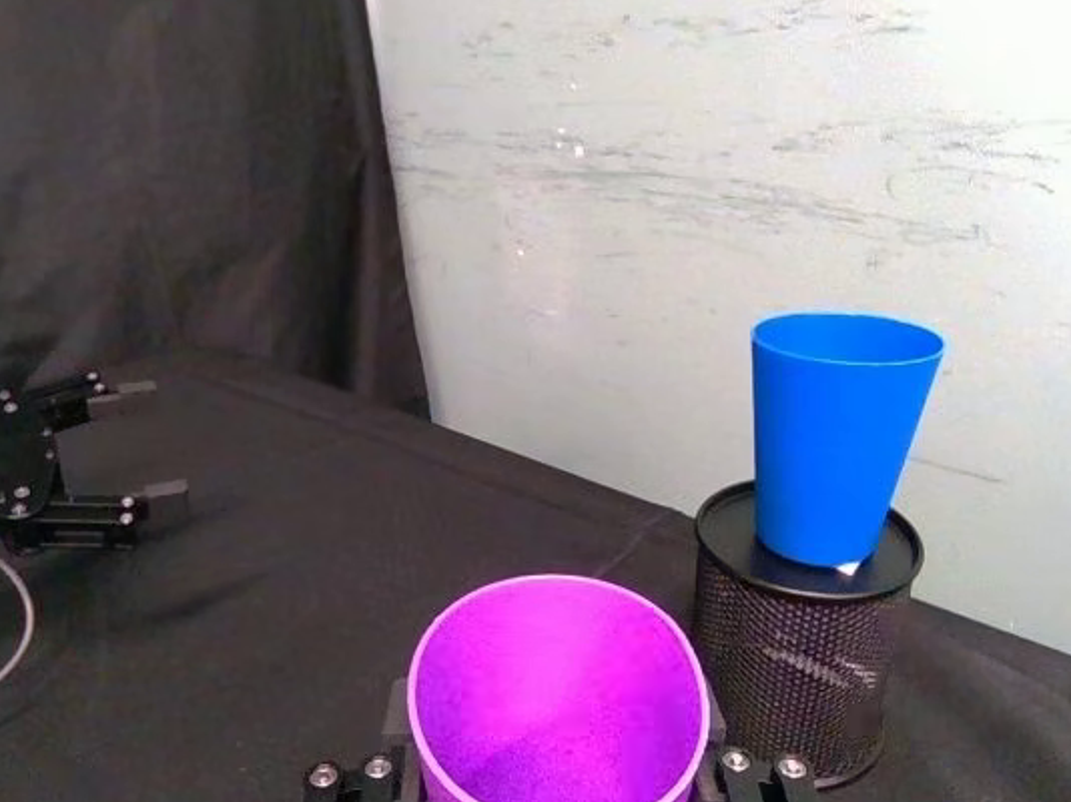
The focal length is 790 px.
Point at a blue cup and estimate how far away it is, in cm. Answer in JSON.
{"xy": [843, 381], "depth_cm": 25.3}
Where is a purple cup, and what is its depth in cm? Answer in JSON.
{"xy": [558, 692], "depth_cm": 17.1}
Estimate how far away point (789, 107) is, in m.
0.636
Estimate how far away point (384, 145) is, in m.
0.977
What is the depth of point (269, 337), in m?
0.929
